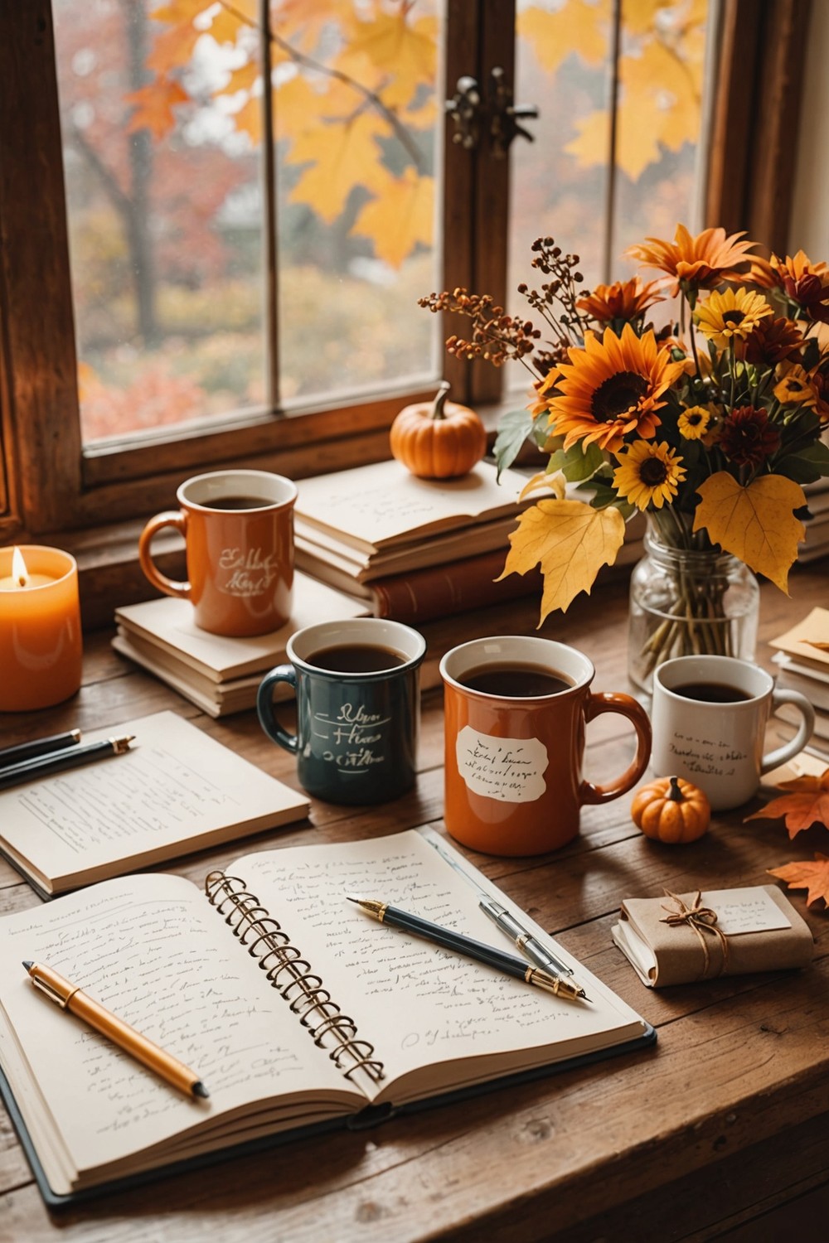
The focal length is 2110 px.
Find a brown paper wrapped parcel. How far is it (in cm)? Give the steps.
Pixel: (710, 937)
Endpoints: (613, 937), (809, 932)
Size in the image = sqrt((809 - 613)^2 + (937 - 932)^2) = 196 px
Real size: about 9.4 cm
Distance = focal length * real size / size in the image = 2110 * 9.4 / 196 = 101.2 cm
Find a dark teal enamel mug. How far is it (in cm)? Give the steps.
Pixel: (351, 708)
Endpoints: (351, 618), (351, 802)
Size in the image = 802 - 618 = 184 px
Real size: about 10.0 cm
Distance = focal length * real size / size in the image = 2110 * 10.0 / 184 = 114.7 cm
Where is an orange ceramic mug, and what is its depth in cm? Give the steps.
Pixel: (525, 742)
Endpoints: (520, 854), (530, 638)
Size in the image = sqrt((530 - 520)^2 + (854 - 638)^2) = 216 px
Real size: about 11.2 cm
Distance = focal length * real size / size in the image = 2110 * 11.2 / 216 = 109.4 cm
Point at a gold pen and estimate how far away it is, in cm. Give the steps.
Pixel: (116, 1028)
Endpoints: (24, 964), (208, 1095)
Size in the image = sqrt((208 - 24)^2 + (1095 - 964)^2) = 226 px
Real size: about 10.1 cm
Distance = focal length * real size / size in the image = 2110 * 10.1 / 226 = 94.3 cm
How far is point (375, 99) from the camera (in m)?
1.46
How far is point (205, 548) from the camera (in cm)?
126.4
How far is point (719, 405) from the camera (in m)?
1.11
